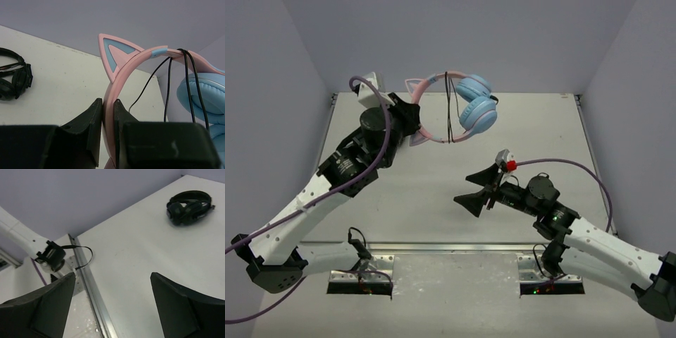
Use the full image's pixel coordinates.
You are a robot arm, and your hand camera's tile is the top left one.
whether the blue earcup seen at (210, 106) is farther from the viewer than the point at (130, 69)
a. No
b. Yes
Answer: b
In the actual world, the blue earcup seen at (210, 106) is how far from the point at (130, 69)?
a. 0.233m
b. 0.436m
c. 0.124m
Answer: c
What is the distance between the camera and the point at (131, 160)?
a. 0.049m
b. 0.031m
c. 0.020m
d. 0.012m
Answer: b
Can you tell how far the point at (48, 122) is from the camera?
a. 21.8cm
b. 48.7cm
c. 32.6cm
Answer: b
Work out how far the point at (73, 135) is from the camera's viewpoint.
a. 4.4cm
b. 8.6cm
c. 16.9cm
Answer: a
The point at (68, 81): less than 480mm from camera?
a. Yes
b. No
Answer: b
